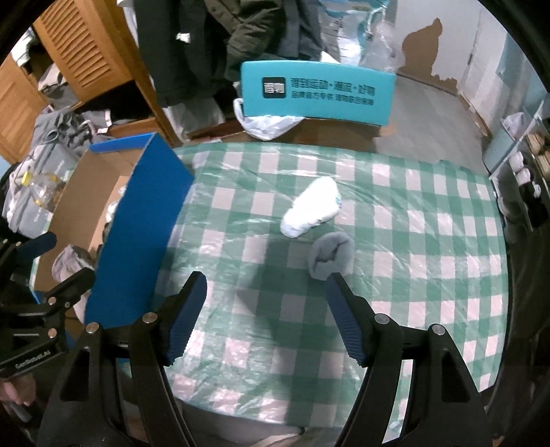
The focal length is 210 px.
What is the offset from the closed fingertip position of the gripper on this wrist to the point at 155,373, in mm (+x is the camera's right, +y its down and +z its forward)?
(-36, 11, -82)

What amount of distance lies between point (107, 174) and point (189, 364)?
391mm

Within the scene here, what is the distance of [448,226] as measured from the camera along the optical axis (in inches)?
9.73

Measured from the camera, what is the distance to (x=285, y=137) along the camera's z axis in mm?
507

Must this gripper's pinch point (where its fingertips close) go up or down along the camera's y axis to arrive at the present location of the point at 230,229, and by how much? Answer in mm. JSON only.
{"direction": "up", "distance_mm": 27}

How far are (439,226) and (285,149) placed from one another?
0.281 metres

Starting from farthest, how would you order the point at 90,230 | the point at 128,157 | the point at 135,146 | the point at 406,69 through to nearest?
1. the point at 406,69
2. the point at 90,230
3. the point at 128,157
4. the point at 135,146

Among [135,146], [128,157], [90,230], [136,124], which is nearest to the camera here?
[135,146]

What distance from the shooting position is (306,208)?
0.853 ft

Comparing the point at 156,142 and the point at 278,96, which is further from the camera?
the point at 278,96

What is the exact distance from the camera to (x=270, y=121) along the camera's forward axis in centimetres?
44.4

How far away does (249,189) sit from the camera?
1.025ft

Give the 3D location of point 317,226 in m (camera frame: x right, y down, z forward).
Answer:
(0.066, 0.005, 0.271)

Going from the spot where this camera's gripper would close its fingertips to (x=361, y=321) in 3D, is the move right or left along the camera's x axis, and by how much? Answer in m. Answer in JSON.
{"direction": "right", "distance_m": 0.037}

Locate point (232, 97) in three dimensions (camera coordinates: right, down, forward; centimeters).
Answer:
(-13.8, -50.5, 74.3)

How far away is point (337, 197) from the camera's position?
264mm

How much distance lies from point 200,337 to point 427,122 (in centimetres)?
133.5

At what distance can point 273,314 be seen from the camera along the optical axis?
0.246m

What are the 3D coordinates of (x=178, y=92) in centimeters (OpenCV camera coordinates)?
(-23.8, -35.3, 46.2)

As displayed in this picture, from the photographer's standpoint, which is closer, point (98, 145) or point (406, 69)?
point (98, 145)

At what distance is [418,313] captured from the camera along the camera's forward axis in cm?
21.5

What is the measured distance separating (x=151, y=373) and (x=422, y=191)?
0.378m

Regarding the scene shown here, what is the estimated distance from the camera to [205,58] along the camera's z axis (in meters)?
0.395

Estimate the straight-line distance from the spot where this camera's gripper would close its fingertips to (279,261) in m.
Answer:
0.145

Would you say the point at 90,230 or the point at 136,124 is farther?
the point at 136,124

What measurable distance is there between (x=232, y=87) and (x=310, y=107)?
0.874 ft

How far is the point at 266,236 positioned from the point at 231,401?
0.741 feet
